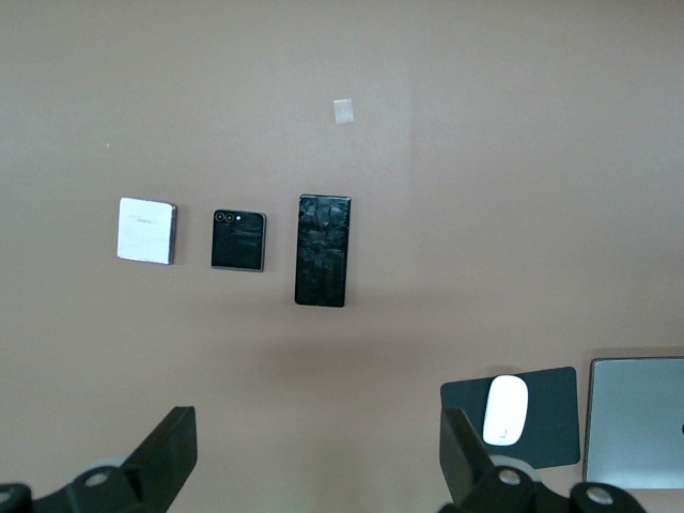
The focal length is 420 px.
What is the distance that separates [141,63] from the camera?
1.808ft

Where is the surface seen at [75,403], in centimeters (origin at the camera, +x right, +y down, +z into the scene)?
(-41.2, 21.7, 62.7)

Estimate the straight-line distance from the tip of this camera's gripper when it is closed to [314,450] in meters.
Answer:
0.531

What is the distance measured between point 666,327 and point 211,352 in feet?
2.225

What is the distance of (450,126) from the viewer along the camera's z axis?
1.855ft

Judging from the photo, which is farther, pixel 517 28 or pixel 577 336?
pixel 577 336

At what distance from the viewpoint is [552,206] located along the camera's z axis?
0.583 meters

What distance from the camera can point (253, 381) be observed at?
0.623 metres

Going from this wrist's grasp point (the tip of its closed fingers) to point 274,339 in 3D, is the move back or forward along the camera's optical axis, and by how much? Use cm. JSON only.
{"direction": "forward", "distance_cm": 44.9}

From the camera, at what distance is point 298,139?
1.865ft

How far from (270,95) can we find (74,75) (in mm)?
266

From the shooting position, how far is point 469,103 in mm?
560

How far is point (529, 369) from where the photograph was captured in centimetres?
62.0

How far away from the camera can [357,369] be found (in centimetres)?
62.1

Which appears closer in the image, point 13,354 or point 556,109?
point 556,109

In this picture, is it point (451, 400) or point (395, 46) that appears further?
point (451, 400)

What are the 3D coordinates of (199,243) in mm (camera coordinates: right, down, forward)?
(-209, -26, 592)

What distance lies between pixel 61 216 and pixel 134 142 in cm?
15.1

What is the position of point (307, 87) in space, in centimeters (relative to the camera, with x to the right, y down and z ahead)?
(-5.1, -23.5, 55.7)

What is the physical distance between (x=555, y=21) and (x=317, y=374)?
23.14 inches

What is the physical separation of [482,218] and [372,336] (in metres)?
0.232

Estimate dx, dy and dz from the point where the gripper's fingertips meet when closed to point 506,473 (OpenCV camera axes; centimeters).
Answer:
(5.1, -0.8, -5.9)

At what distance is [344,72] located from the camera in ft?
1.817

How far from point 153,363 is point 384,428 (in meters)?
0.363

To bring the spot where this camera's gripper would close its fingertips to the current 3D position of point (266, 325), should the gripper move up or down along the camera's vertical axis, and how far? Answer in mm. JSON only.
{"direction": "down", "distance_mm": 32}
